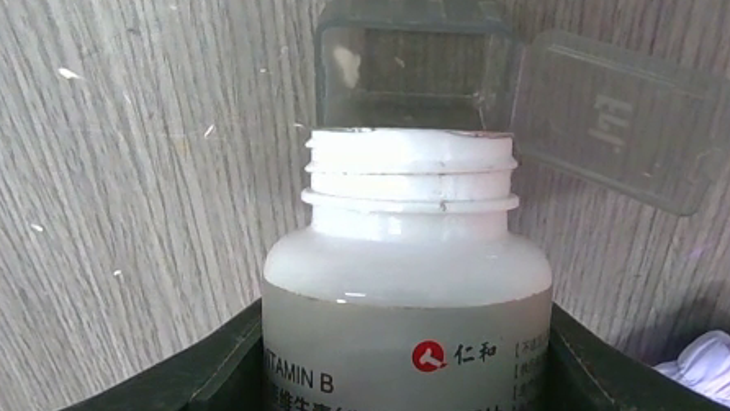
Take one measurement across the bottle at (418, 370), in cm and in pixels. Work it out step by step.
True size: about 4.5 cm
Opposite edges: (265, 370), (542, 370)
Apparent size = 542 - 265 = 277 px
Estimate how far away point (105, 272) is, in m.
0.181
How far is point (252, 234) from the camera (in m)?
0.175
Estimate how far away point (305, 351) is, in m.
0.096
